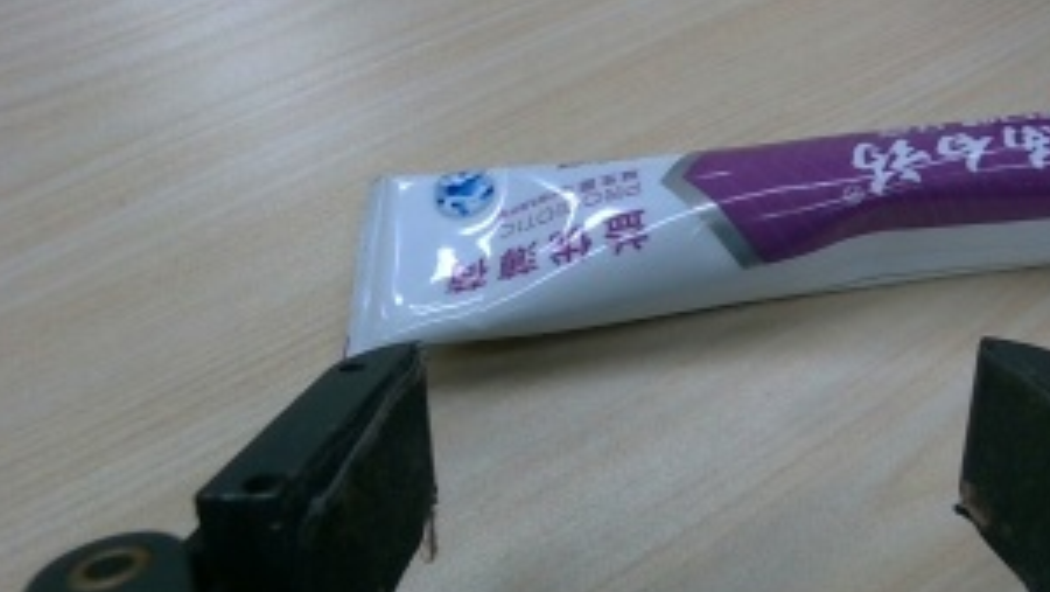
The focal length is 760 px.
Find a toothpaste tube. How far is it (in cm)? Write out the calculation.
Position in the image: (523, 250)
Edges: (856, 133), (872, 283)
Size in pixels = sqrt((872 - 856)^2 + (283 - 133)^2) = 151 px
Physical size ≈ 2.9 cm
Depth = focal length * physical size / size in pixels = 760 * 2.9 / 151 = 14.6 cm
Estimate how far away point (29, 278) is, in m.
0.158
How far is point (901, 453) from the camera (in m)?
0.138
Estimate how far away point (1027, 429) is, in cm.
8.2
